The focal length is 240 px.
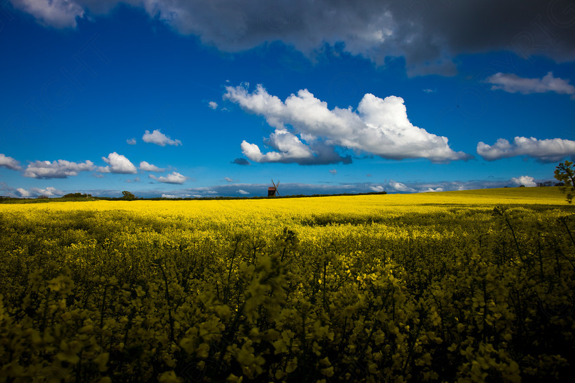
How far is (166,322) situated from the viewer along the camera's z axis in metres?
2.58

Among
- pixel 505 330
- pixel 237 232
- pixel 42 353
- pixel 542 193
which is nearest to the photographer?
pixel 42 353

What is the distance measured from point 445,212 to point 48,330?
19.0 meters

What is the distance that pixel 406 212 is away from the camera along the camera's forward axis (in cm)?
1633

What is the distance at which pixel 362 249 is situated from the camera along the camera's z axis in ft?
23.5

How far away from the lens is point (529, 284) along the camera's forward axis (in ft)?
9.57

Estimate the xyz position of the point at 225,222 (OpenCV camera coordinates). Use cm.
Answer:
(-322, 162, 1261)

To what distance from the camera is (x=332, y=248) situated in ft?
20.7

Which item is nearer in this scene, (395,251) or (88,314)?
(88,314)

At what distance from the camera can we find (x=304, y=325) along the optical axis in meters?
1.88

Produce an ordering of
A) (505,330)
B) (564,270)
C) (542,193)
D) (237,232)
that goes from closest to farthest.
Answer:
(505,330) → (564,270) → (237,232) → (542,193)

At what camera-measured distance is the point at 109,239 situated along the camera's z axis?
8820 mm

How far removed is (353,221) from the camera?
46.5 feet

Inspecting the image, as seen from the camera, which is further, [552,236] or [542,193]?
[542,193]

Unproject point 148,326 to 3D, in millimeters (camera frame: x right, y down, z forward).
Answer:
(-1359, 1319, 2369)

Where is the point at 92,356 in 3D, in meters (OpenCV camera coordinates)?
(-1.27, 1.08, 1.58)

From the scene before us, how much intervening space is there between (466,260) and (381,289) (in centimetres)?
189

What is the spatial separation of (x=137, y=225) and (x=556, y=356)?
13871mm

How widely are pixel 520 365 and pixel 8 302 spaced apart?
6940 millimetres

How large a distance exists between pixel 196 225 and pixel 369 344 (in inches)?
426

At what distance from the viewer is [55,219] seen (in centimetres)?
1254

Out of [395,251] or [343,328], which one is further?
[395,251]

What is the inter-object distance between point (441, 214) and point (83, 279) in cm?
1735
